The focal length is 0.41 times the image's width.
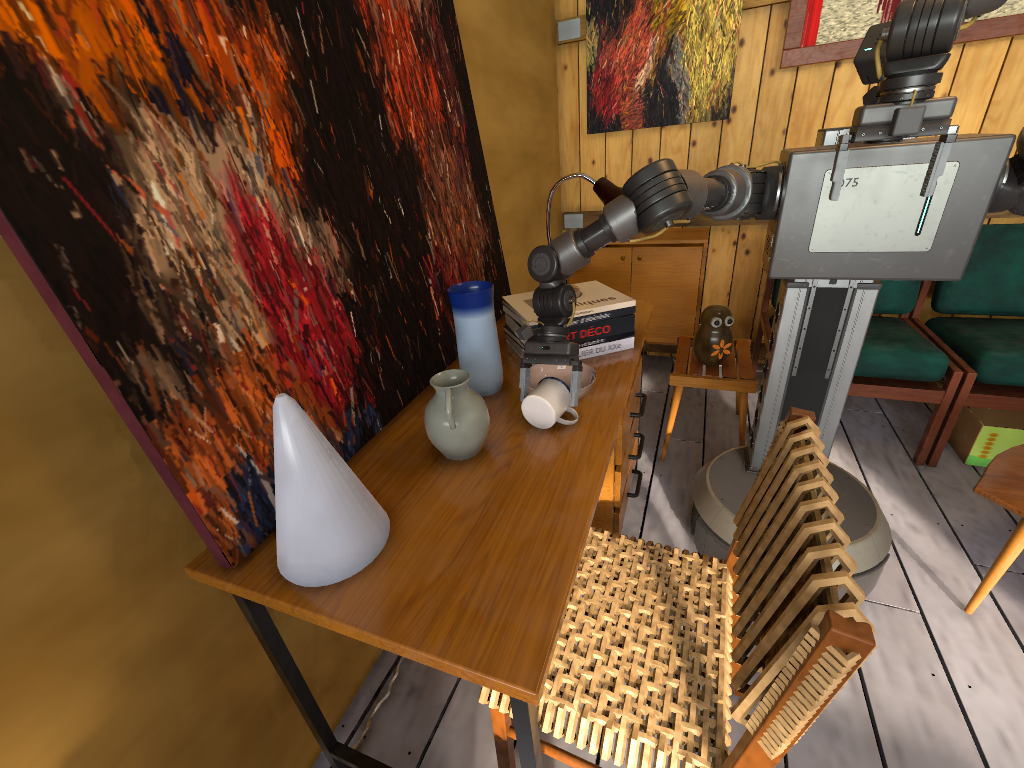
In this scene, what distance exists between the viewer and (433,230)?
1.184m

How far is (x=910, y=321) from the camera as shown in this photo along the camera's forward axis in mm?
2041

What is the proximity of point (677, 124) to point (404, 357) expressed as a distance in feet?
6.784

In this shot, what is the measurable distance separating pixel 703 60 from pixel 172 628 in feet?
9.216

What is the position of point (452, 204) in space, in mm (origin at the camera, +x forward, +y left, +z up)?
(1277, 172, 519)

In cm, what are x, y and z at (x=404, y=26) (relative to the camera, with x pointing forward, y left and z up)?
(107.7, 26.2, 87.1)

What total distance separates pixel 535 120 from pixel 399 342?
1676 millimetres

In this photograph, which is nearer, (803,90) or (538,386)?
(538,386)

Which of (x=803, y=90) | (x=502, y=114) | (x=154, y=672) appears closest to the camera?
(x=154, y=672)

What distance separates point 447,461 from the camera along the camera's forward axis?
0.866m

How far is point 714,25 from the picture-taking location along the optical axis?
2038mm

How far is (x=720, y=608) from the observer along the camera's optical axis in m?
0.870

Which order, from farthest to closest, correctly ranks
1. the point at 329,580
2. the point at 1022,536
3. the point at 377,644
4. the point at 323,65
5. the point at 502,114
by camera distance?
the point at 502,114 > the point at 1022,536 > the point at 323,65 > the point at 329,580 > the point at 377,644

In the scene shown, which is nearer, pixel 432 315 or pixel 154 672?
pixel 154 672

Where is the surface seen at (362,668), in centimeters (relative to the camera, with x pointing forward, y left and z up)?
(123.5, 41.8, -79.6)

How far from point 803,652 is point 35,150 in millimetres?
977

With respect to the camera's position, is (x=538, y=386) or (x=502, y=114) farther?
(x=502, y=114)

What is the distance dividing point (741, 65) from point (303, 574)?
8.911 feet

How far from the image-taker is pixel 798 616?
510 mm

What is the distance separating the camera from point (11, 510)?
1.775 ft

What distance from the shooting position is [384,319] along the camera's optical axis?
99.6 cm

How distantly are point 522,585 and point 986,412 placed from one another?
246.4 cm

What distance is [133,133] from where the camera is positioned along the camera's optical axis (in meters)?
0.557
